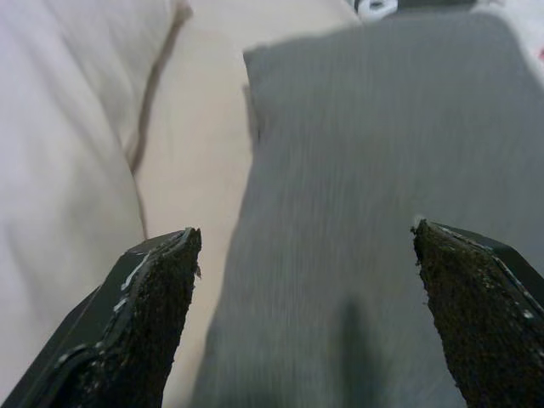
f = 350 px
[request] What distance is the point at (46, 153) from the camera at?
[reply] ~9 in
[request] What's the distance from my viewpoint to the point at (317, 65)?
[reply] ~12 in
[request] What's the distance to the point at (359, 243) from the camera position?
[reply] ~7 in
